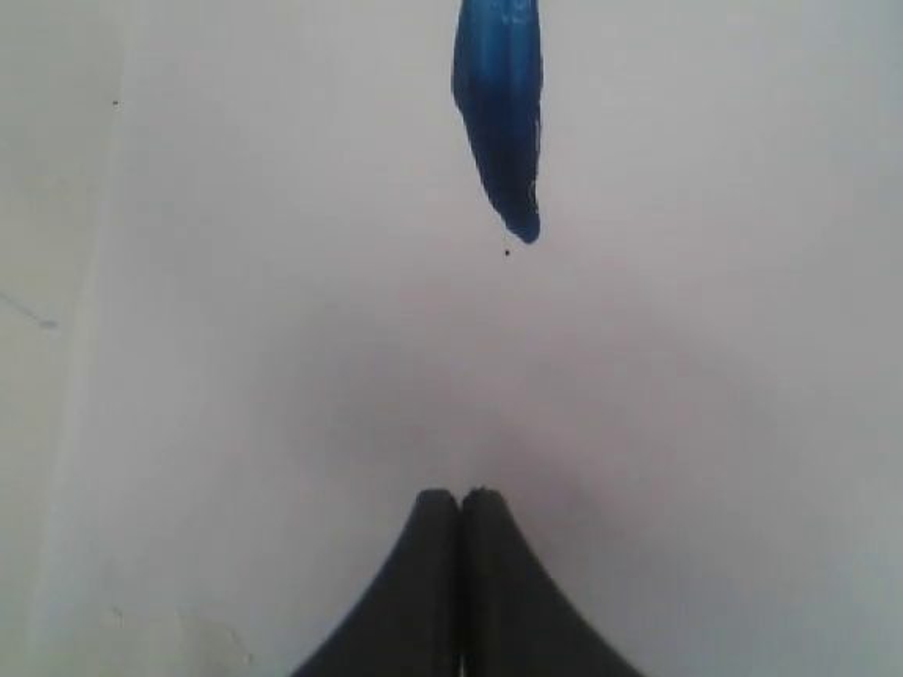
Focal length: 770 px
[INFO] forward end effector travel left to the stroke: 7.1 cm
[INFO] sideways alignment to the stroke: 1.0 cm right
